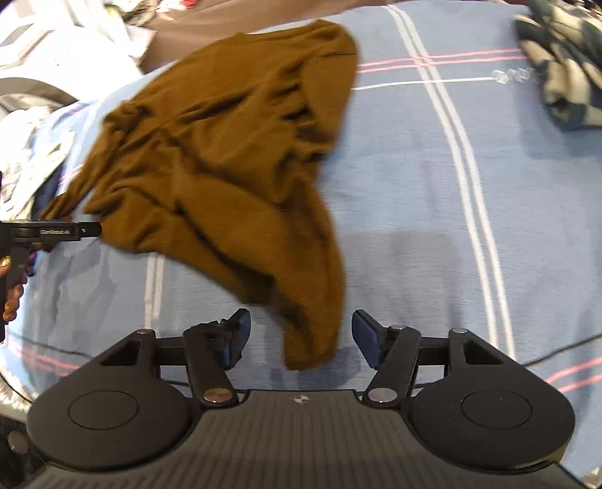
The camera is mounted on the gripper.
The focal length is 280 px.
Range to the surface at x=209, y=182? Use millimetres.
About 256 mm.

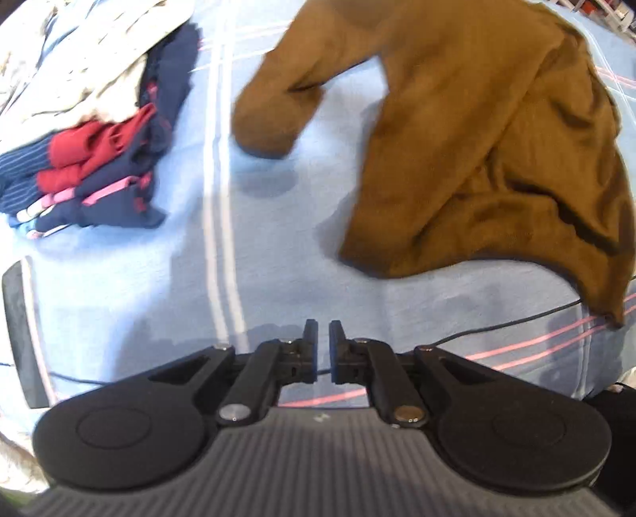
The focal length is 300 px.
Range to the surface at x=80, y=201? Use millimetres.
About 195 mm.

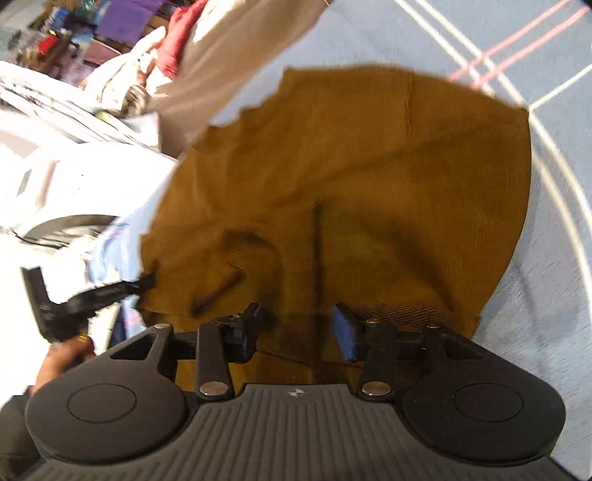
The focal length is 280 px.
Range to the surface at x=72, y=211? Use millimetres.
About 718 mm.

